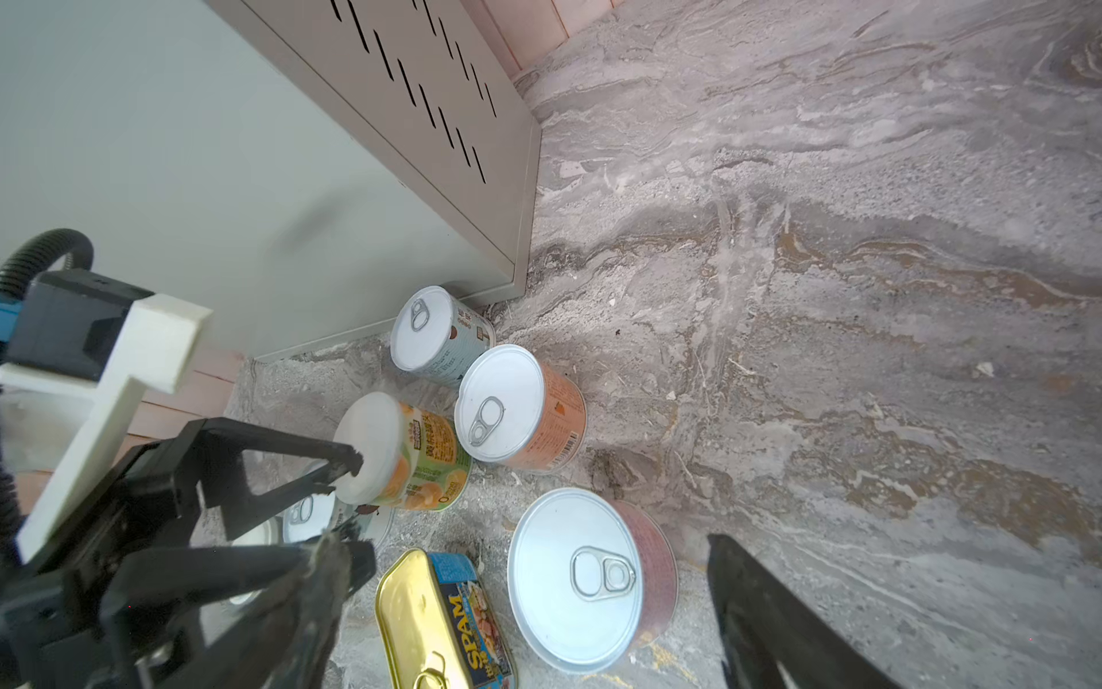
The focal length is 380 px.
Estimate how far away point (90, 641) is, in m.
0.111
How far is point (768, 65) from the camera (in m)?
0.309
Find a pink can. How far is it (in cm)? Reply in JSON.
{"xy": [591, 556], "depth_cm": 19.0}
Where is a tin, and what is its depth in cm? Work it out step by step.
Position in the image: (438, 625)
Opposite edges: (382, 638), (491, 612)
Span in the image = sqrt((491 - 382)^2 + (638 - 612)^2) = 112 px
Real span: about 7.2 cm
Distance = focal length * real span / span in the image = 380 * 7.2 / 112 = 24.4 cm
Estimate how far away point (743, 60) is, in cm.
32.5
